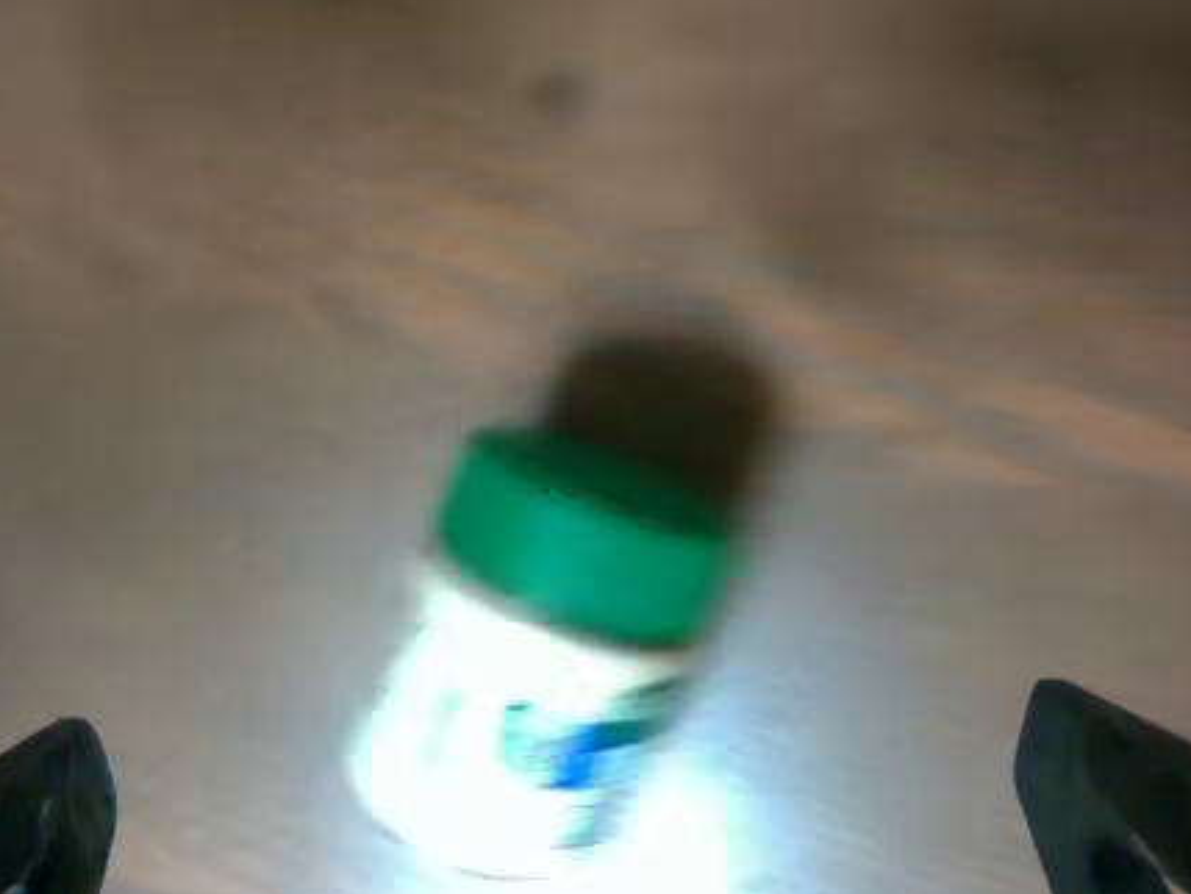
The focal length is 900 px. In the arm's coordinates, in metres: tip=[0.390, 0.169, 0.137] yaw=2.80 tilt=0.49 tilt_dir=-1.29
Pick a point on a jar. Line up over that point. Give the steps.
Jar: pixel (578, 556)
Where the gripper would land: (684, 603)
Error right in the image ≈ -0.020 m
Error up in the image ≈ 0.011 m
Image right, in the arm's axes = (cos(yaw), sin(yaw)) = (cos(2.80), sin(2.80)) = (-0.942, 0.335)
Image up, in the arm's axes = (-sin(yaw), cos(yaw)) = (-0.335, -0.942)
Move = error right · image right + error up · image up = -0.020 · (-0.942, 0.335) + 0.011 · (-0.335, -0.942) = (0.015, -0.017) m
Target = tip + move = (0.390, 0.169) + (0.015, -0.017) = (0.405, 0.152) m
Length of the move = √(0.015² + (-0.017)²) = 0.023 m
Lined up to begin with (within 0.02 m)? 0.023 ≥ 0.02, so no
